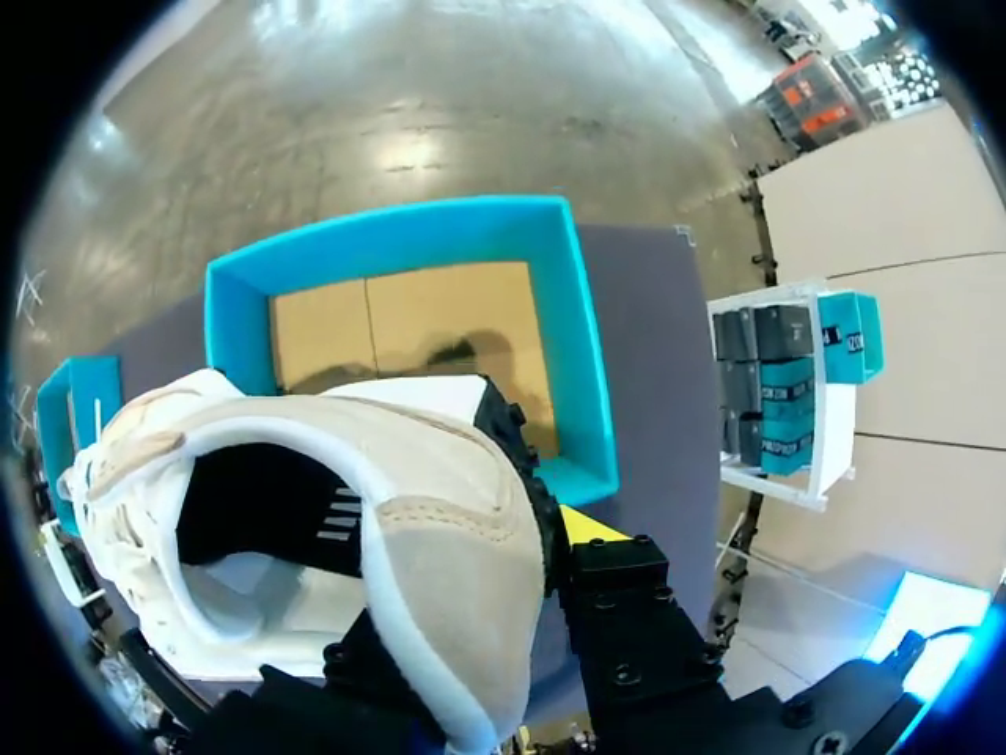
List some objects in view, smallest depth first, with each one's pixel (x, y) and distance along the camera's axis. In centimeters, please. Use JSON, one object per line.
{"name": "teal open bin", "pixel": [539, 232], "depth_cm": 33.7}
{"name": "gray box", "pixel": [783, 332], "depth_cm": 96.8}
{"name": "teal box", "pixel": [786, 387], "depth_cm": 97.5}
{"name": "teal box", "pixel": [786, 445], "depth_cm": 98.4}
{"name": "gray box", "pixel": [750, 428], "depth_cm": 116.3}
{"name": "gray box", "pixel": [730, 428], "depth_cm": 129.1}

